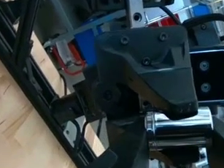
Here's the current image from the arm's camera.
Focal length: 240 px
In this picture, how far from the camera is the silver collar located at (178, 127) (cm)? No need to be exact. Reply in plain English. -> Seen from the camera, the silver collar located at (178, 127) lies at a depth of 9 cm.
How far is the point at (140, 124) from the point at (7, 136) (cm)? No need to be exact. Reply in plain English. -> A straight line from the point at (140, 124) to the point at (7, 136) would be 38 cm long.
How much distance lies between the point at (172, 133) and the point at (219, 76), point to point (cm)? No need to be exact. Reply in plain English. -> The 3D distance between the point at (172, 133) and the point at (219, 76) comes to 12 cm.
For this image, determine the depth of the point at (199, 143). [cm] No need to be exact. Reply in plain English. -> The picture puts the point at (199, 143) at a depth of 9 cm.
If I'm looking through this camera, how far away is the point at (7, 136) (cm)? No need to be exact. Reply in plain English. -> The depth of the point at (7, 136) is 42 cm.
dist the point at (58, 92) to the silver collar located at (178, 127) (cm)? No need to be exact. Reply in plain English. -> A straight line from the point at (58, 92) to the silver collar located at (178, 127) would be 57 cm long.
